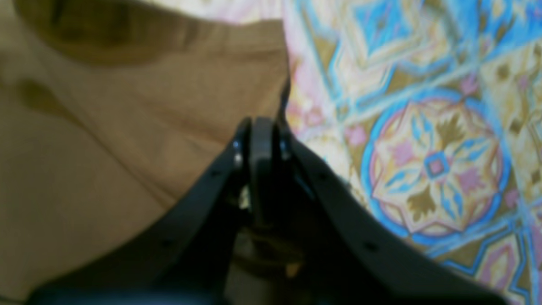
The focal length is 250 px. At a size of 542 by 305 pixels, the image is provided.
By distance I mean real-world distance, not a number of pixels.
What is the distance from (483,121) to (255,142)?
0.464 feet

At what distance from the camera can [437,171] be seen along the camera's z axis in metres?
0.146

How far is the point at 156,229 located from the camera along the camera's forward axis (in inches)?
2.42

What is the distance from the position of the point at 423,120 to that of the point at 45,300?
16.8 centimetres

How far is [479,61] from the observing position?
0.482 feet

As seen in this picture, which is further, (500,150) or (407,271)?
(500,150)

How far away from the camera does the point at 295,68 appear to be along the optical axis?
13.9 cm

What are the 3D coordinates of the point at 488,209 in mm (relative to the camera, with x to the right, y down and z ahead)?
(129, 34, 149)

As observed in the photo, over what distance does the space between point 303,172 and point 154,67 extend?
9.5cm

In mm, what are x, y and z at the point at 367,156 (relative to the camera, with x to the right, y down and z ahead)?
(54, 2, 143)

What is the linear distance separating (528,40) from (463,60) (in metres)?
0.044

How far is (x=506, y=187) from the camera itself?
0.150 metres

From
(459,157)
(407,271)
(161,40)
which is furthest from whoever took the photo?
(459,157)

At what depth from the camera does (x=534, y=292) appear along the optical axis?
5.98 inches

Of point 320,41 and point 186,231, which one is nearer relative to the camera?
point 186,231

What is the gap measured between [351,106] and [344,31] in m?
0.042

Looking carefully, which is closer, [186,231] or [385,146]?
[186,231]

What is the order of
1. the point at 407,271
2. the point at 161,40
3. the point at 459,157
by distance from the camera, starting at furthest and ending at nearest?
the point at 459,157, the point at 161,40, the point at 407,271

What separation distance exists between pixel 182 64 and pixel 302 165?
0.084 metres

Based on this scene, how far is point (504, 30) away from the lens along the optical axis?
14.8 centimetres

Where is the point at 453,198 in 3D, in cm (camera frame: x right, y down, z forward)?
(10.6, 2.7, 14.7)

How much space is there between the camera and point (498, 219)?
149 mm

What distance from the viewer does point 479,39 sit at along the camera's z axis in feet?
0.481
